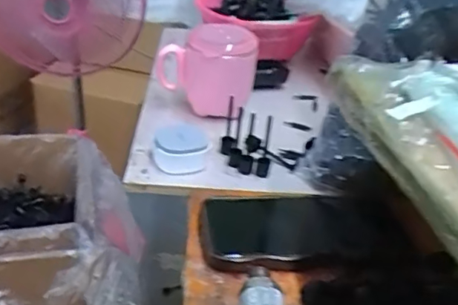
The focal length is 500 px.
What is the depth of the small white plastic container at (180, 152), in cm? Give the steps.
Endpoints: (151, 148), (210, 148)
Physical size ≈ 5.8 cm
Size in the image = 210 − 151 = 59 px
Distance = focal length × physical size ÷ size in the image = 500 × 5.8 ÷ 59 = 49.2 cm
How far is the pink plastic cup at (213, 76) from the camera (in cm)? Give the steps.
Endpoints: (156, 68), (256, 68)
Physical size ≈ 11.6 cm
Size in the image = 256 − 156 = 100 px
Distance = focal length × physical size ÷ size in the image = 500 × 11.6 ÷ 100 = 58.0 cm
